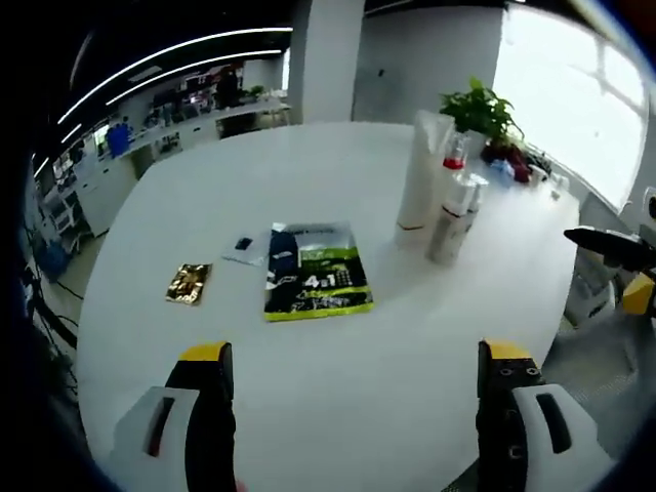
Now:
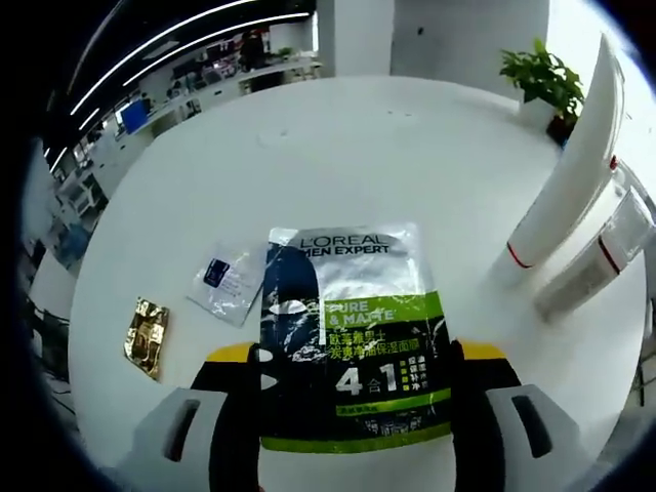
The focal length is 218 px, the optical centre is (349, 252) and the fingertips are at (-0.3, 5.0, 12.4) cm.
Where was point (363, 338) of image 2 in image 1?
[319, 263]
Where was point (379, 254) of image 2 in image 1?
[329, 233]
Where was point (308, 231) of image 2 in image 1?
[292, 224]
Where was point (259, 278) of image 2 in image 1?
[267, 245]
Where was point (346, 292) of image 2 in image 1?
[312, 248]
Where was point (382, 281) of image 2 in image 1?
[330, 243]
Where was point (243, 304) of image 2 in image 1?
[260, 257]
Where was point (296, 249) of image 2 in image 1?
[286, 232]
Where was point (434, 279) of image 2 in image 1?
[356, 242]
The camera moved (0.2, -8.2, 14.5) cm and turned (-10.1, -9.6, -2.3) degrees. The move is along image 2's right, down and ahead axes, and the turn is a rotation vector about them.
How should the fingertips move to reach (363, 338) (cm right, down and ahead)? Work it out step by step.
Same point in image 1: (319, 263)
Lens distortion: small
Without the rotation = (319, 263) rotated by (10.1, 9.6, 2.3) degrees = (356, 224)
Disparity in y = 224 − 338 = -114 px
Pixels from centre = 224 − 252 = -28 px
Depth = (focal length × move down − pixels from centre × move ahead) / disparity = (218 × (-8.2) − (-28) × 14.5) / (-114) = (-1787.6 − (-406)) / (-114) = -1381.6 / (-114) = 12.1 cm
Right of the camera ≈ 0.8 cm
Down from the camera ≈ 5.1 cm
Offset = (right, down, depth) − fingertips = (0.8, 5.1, 12.1) − (-0.3, 5.0, 12.4) = (1.1, 0.1, -0.3) cm
Would the fingertips close on that exact spot? yes
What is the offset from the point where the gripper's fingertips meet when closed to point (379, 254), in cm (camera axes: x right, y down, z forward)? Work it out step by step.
Same point in image 1: (329, 233)
Lens distortion: small
Without the rotation = (329, 233) rotated by (10.1, 9.6, 2.3) degrees = (367, 193)
Disparity in y = 193 − 254 = -61 px
Pixels from centre = 193 − 252 = -59 px
Depth = (focal length × move down − pixels from centre × move ahead) / disparity = (218 × (-8.2) − (-59) × 14.5) / (-61) = (-1787.6 − (-855.5)) / (-61) = -932.1 / (-61) = 15.3 cm
Right of the camera = (x − centre x) × depth / focal length = (379 − 349) × 15.3 / 218 = 2.1 cm
Down from the camera = (y − centre y) × depth / focal length = (254 − 252) × 15.3 / 218 = 0.1 cm
Offset = (right, down, depth) − fingertips = (2.1, 0.1, 15.3) − (-0.3, 5.0, 12.4) = (2.4, -4.9, 2.9) cm
Would the fingertips close on that exact spot? no
